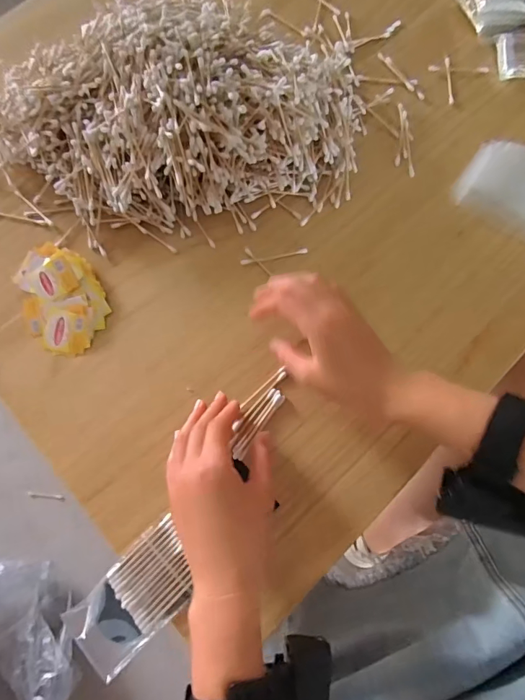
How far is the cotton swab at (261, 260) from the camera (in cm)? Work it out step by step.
Edges: (244, 253), (307, 252)
Physical size ≈ 6.8 cm
Apparent size = sqrt((307 - 244)^2 + (253 - 252)^2) = 63 px
Focal length ≈ 440 px
Depth = focal length * physical size / apparent size = 440 * 6.8 / 63 = 47.5 cm
